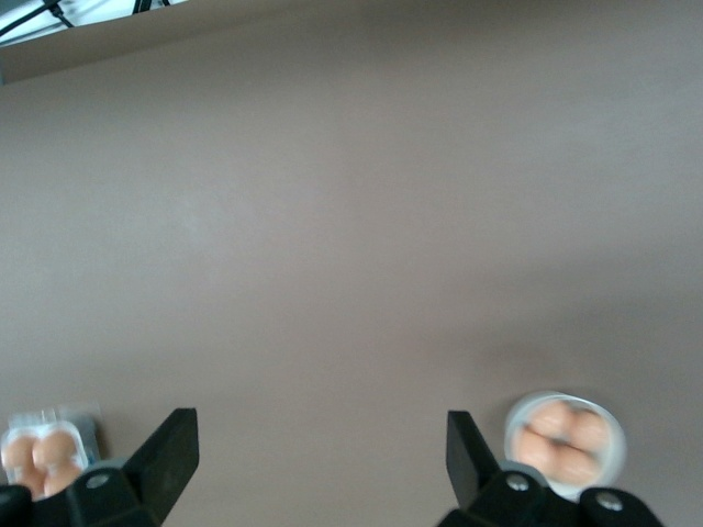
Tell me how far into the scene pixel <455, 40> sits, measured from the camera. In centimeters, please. It's roughly 48.2cm from the lens.
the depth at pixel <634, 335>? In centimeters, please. Pixel <634, 335> sits about 49.7cm away.
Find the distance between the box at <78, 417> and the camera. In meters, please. Around 0.552m.
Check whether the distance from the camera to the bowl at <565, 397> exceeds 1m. no
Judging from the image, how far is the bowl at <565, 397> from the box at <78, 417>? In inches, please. It's about 23.9in.
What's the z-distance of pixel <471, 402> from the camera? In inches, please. 20.4in, roughly.
